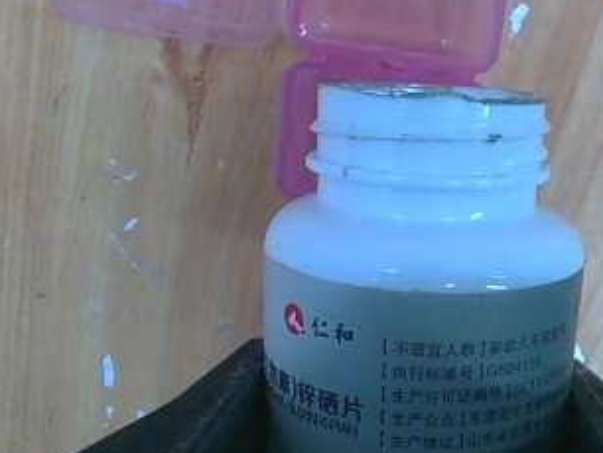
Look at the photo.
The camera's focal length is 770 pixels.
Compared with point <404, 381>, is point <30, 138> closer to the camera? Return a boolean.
false

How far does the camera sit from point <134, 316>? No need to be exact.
Point <134, 316> sits about 19 centimetres away.

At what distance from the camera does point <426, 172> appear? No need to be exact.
It's 10 centimetres away.

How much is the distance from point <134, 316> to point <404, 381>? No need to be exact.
10 centimetres

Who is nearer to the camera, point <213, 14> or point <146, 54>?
Point <213, 14> sits closer.

